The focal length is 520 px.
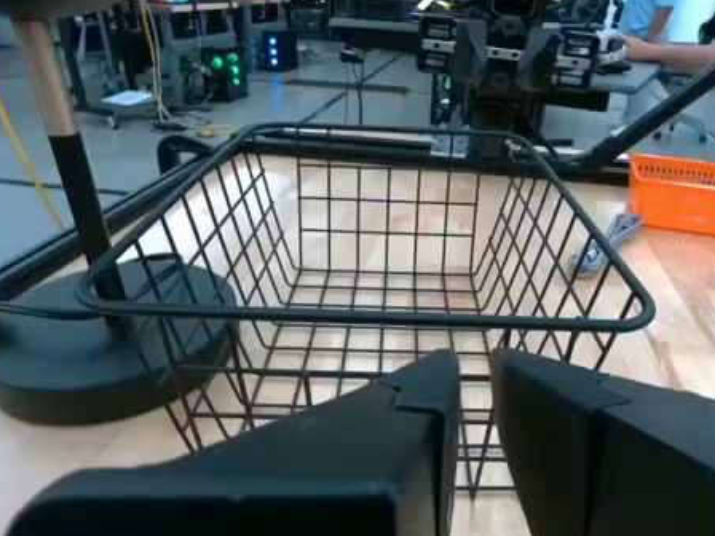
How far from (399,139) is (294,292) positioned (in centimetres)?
44.6

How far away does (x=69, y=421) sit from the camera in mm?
308

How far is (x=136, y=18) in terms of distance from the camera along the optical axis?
4351 millimetres

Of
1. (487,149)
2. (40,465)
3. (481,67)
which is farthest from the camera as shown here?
(487,149)

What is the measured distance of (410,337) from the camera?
0.379m

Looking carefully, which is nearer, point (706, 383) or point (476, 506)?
point (476, 506)

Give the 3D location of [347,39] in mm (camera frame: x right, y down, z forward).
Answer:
(-23, -596, 1364)

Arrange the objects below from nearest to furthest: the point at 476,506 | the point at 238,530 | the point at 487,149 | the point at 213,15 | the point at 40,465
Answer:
the point at 238,530, the point at 476,506, the point at 40,465, the point at 487,149, the point at 213,15

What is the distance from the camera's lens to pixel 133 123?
14.011 ft

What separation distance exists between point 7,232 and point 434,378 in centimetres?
303.6

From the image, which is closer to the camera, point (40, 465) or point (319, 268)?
point (40, 465)

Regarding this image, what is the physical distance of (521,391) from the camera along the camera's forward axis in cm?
7.7

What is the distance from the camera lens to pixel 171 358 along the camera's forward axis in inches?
9.19

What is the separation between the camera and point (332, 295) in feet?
1.413

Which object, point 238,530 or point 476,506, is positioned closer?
point 238,530

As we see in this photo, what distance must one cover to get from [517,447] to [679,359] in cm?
33.8

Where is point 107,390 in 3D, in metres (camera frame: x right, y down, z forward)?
(-0.138, 0.068, 0.305)

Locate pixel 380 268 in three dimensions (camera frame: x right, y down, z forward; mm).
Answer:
(22, 1, 471)

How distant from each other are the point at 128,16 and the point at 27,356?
4736 millimetres

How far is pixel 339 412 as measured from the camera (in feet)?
0.202

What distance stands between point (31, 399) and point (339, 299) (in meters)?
0.209

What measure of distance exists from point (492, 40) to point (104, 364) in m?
0.452

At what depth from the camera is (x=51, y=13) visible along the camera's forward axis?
26.5 centimetres
